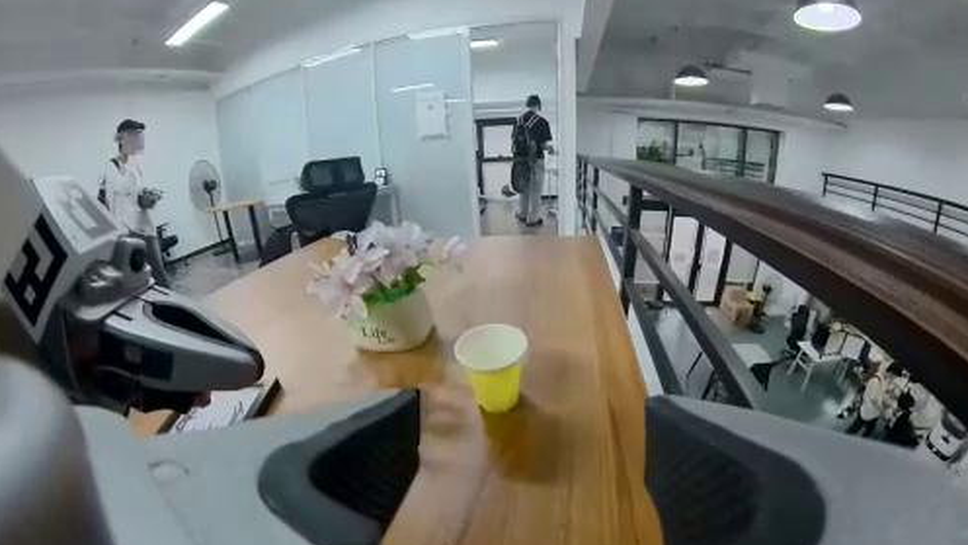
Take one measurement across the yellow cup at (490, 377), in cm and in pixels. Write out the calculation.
Real size ≈ 9.5 cm
Edge pixels: (490, 325), (490, 411)
Size in the image = 411 − 325 = 86 px
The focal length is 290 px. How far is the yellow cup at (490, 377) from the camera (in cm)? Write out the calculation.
Distance = focal length × real size ÷ size in the image = 290 × 9.5 ÷ 86 = 32.0 cm
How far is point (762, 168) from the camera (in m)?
5.111
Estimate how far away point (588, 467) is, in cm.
23.4
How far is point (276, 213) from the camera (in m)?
2.475
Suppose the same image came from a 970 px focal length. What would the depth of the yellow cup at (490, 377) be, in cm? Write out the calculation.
Distance = focal length × real size ÷ size in the image = 970 × 9.5 ÷ 86 = 107.2 cm
